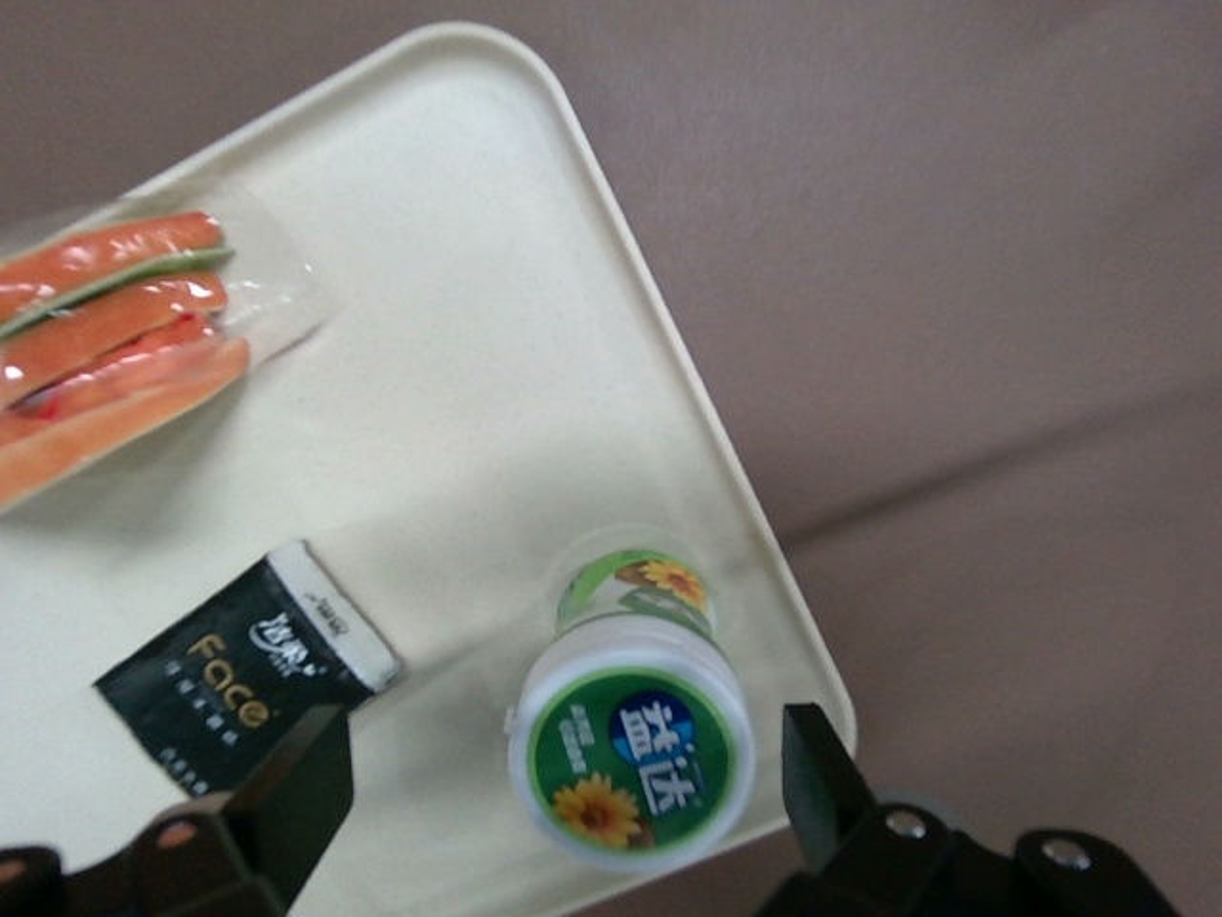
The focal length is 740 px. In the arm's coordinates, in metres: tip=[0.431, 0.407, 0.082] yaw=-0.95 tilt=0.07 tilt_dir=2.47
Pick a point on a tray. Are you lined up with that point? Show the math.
Tray: pixel (499, 419)
Where the gripper would land: (573, 712)
Error right in the image ≈ -0.033 m
Error up in the image ≈ 0.054 m
Image right, in the arm's axes = (cos(yaw), sin(yaw)) = (cos(-0.95), sin(-0.95)) = (0.582, -0.813)
Image up, in the arm's axes = (-sin(yaw), cos(yaw)) = (0.813, 0.582)
Move = error right × image right + error up × image up = -0.033 × (0.582, -0.813) + 0.054 × (0.813, 0.582) = (0.025, 0.058) m
Target = tip + move = (0.431, 0.407) + (0.025, 0.058) = (0.456, 0.465) m
Distance to move = √(0.025² + 0.058²) = 0.063 m
Lined up (within 0.02 m)? 0.063 ≥ 0.02, so no
